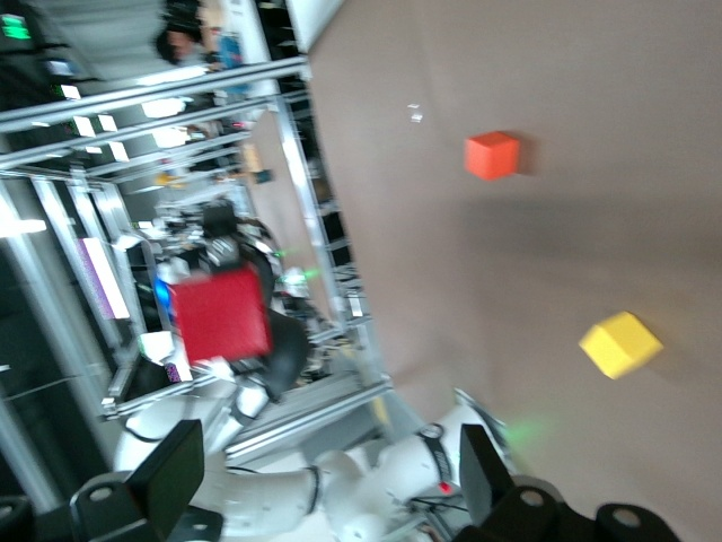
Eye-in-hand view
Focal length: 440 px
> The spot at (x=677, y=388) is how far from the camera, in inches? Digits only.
19.3
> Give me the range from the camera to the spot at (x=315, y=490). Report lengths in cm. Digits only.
83.0
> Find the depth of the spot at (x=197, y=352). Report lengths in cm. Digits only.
31.8
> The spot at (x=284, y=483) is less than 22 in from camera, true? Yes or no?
No
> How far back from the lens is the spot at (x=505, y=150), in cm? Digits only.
59.5
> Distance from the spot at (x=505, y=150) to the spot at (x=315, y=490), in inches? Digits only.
27.2
